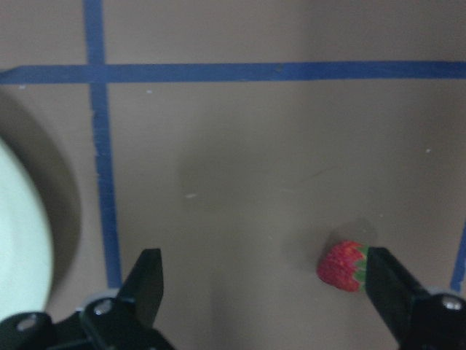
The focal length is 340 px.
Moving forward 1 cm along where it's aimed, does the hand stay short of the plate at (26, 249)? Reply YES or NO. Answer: YES
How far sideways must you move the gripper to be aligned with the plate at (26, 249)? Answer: 13.3 cm to the left
